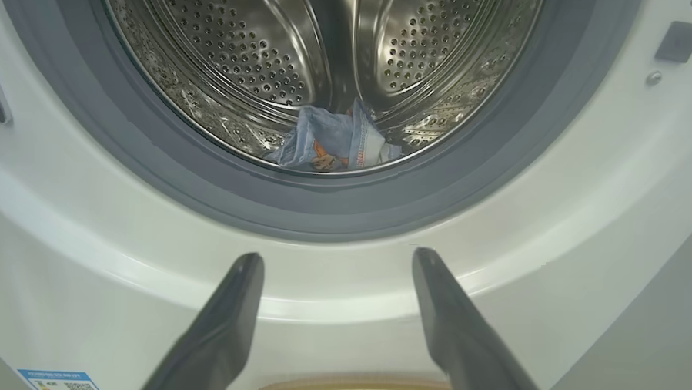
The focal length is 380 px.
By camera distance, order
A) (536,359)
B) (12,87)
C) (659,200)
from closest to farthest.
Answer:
(12,87), (659,200), (536,359)

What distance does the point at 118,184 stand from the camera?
241 millimetres

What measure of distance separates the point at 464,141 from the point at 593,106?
8.1 centimetres

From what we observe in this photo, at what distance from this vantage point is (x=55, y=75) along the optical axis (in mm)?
191

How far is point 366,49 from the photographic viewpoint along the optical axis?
1.626 ft

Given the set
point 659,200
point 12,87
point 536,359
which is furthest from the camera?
point 536,359

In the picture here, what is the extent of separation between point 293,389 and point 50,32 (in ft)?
1.077

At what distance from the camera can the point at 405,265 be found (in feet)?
1.010

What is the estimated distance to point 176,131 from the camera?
26.4 cm

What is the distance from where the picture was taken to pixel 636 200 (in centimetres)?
25.7

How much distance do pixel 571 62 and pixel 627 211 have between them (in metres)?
0.125

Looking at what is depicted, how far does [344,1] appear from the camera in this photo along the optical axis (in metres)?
0.459

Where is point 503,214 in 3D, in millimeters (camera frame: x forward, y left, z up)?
(278, -115, -15)

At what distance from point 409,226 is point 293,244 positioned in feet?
0.287

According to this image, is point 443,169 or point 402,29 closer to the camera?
point 443,169

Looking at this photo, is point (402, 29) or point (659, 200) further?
point (402, 29)

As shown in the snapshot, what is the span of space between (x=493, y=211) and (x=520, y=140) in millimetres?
60

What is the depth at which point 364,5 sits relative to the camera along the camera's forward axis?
0.464 metres

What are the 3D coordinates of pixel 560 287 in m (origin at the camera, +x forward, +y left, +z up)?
(0.315, -0.178, -0.077)

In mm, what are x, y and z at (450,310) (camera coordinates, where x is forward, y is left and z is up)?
(83, -23, -25)

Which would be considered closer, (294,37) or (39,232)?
(39,232)

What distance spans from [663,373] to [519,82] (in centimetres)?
55.7

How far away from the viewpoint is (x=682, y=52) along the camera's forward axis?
0.207m
